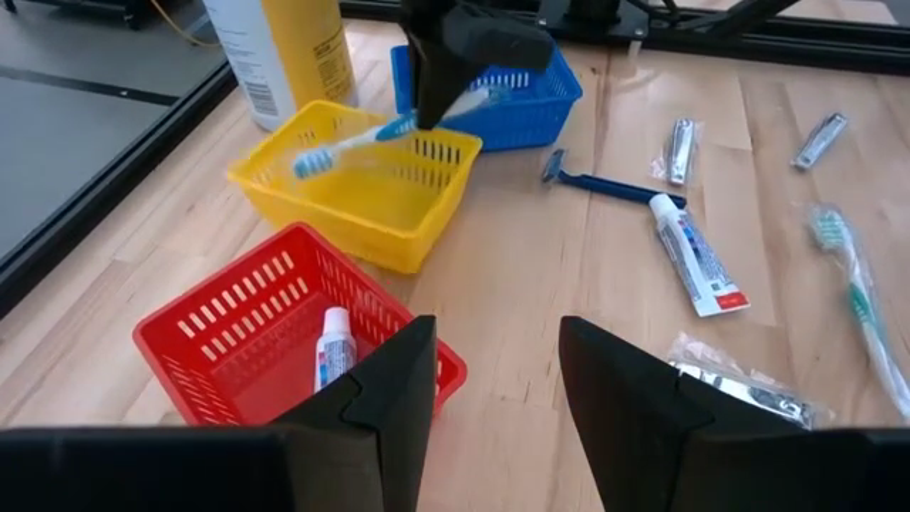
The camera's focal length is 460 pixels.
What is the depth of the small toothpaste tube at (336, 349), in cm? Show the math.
Actual size ≈ 2.3 cm
Edges: (316, 349), (356, 349)
Apparent size = 356 − 316 = 40 px
Depth = focal length × actual size ÷ apparent size = 460 × 2.3 ÷ 40 = 26.4 cm
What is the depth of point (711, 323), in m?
0.305
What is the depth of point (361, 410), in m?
0.064
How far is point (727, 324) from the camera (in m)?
0.304
